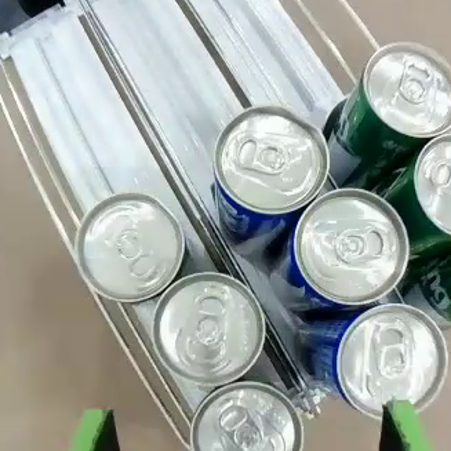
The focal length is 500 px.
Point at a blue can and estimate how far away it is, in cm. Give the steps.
Pixel: (271, 155)
Edge pixels: (215, 173), (327, 173)
Size in pixels = 327 - 215 = 112 px
Physical size ≈ 5.0 cm
Depth = focal length × physical size / size in pixels = 500 × 5.0 / 112 = 22.3 cm
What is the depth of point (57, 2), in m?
0.654
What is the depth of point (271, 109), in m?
0.221
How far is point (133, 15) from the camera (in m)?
0.365
